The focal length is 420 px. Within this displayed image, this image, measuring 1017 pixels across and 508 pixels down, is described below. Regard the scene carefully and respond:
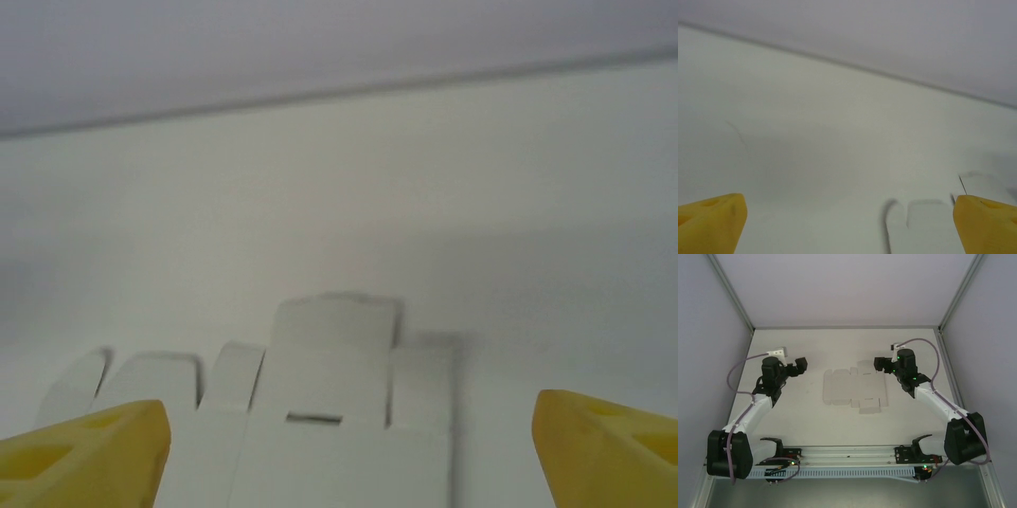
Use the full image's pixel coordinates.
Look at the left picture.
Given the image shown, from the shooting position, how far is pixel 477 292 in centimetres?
28.5

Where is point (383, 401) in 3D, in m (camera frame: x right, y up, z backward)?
(0.027, -0.094, -0.262)

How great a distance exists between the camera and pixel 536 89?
0.372 meters

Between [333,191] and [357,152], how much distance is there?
0.164 ft

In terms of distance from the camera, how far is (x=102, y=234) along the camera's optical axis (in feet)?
1.366

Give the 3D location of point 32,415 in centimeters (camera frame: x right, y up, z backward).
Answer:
(-24.3, -12.7, -32.3)

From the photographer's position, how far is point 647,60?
1.170 ft

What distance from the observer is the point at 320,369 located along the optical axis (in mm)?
284

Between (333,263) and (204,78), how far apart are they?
0.969ft

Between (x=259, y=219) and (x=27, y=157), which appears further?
(x=27, y=157)

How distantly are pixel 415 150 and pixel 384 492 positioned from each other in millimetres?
270

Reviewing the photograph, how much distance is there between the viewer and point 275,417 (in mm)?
274

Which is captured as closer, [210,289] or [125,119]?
[210,289]

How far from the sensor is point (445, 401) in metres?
0.253

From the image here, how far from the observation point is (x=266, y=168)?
1.335 ft

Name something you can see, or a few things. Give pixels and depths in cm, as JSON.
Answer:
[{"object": "paper box", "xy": [328, 370], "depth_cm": 28.2}]

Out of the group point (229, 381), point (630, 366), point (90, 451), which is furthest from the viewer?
point (229, 381)

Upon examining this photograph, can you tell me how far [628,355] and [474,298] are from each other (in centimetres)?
9.3
